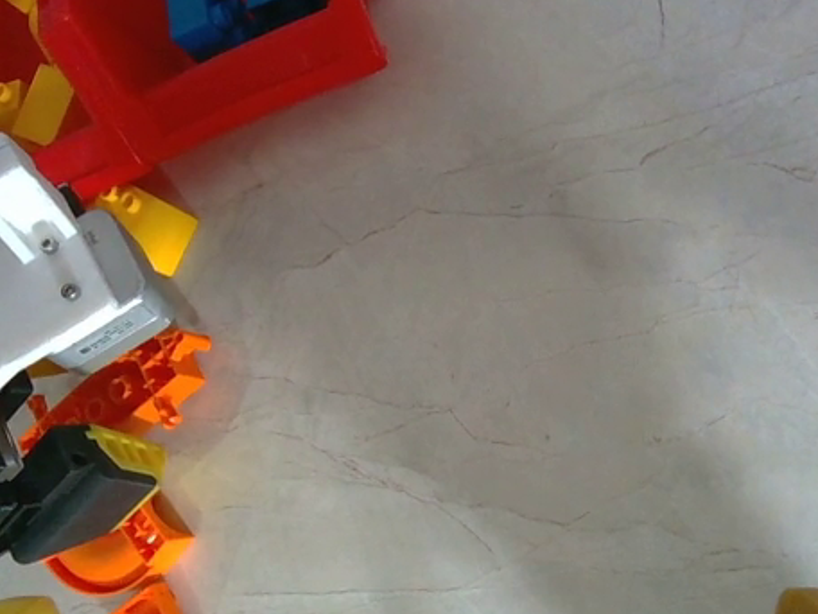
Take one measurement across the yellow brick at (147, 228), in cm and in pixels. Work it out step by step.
Actual size ≈ 5.0 cm
Edge pixels: (98, 202), (185, 249)
Apparent size = √((185 − 98)² + (249 − 202)²) = 99 px
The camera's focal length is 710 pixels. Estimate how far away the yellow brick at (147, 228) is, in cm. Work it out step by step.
Depth = focal length × actual size / apparent size = 710 × 5.0 / 99 = 35.9 cm
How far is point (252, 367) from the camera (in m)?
0.320
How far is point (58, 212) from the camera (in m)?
0.213
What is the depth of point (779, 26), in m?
0.254
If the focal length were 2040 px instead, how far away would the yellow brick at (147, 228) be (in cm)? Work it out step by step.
Depth = focal length × actual size / apparent size = 2040 × 5.0 / 99 = 103.0 cm
